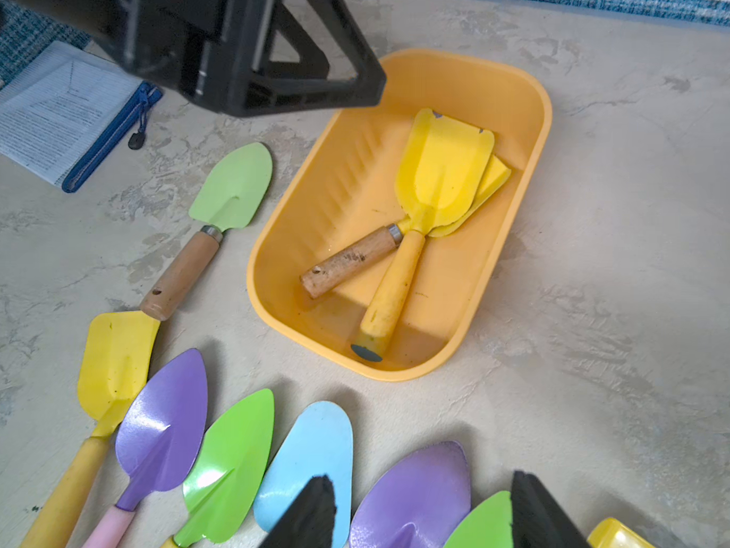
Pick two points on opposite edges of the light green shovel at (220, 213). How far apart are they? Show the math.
Actual size ≈ 19.8 cm
Edges: (159, 320), (260, 143)
Size in pixels = sqrt((260 - 159)^2 + (320 - 143)^2) = 204 px
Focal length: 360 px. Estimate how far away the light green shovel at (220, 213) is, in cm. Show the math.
Distance = focal length * actual size / size in pixels = 360 * 19.8 / 204 = 34.9 cm
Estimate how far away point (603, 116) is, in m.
0.34
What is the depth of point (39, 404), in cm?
32.6
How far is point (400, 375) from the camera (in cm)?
21.6
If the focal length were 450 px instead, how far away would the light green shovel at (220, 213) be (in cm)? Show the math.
Distance = focal length * actual size / size in pixels = 450 * 19.8 / 204 = 43.7 cm
